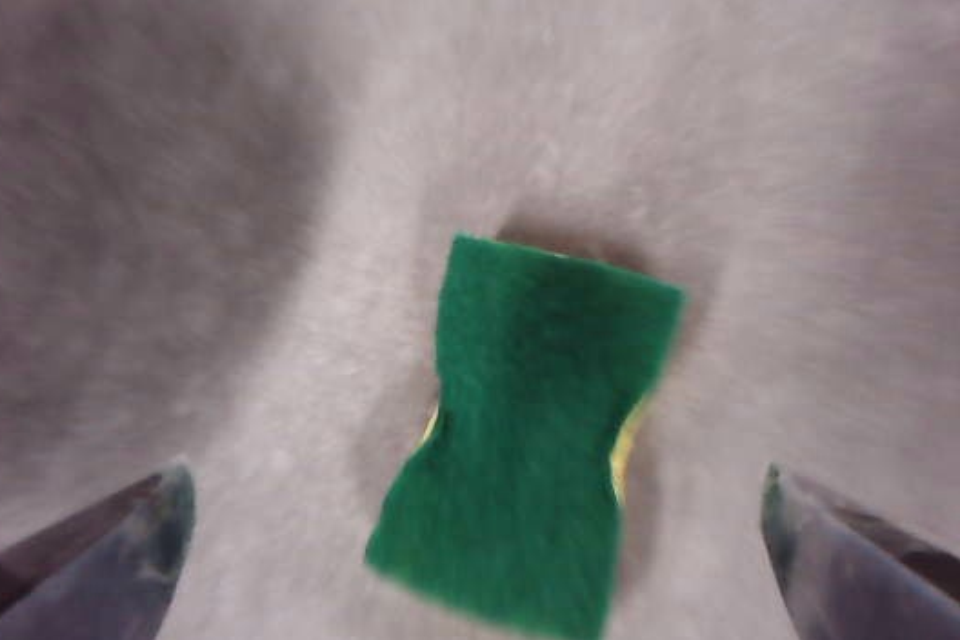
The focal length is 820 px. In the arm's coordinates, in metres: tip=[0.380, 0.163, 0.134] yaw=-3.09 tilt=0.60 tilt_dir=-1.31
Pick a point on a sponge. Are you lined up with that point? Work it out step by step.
Sponge: at (500, 511)
Where the gripper would land if it went straight down: (524, 494)
Gap right in the image ~ -0.006 m
Gap up in the image ~ -0.005 m
Image right, in the arm's axes = (cos(yaw), sin(yaw)) = (cos(-3.09), sin(-3.09)) = (-0.999, -0.052)
Image up, in the arm's axes = (-sin(yaw), cos(yaw)) = (0.052, -0.999)
Move = gap right * image right + gap up * image up = -0.006 * (-0.999, -0.052) + (-0.005) * (0.052, -0.999) = (0.006, 0.005) m
Target = tip + move = (0.380, 0.163) + (0.006, 0.005) = (0.386, 0.168) m
Distance to move = sqrt(0.006**2 + 0.005**2) = 0.008 m
Lined up (within 0.02 m)? 0.008 < 0.02, so yes
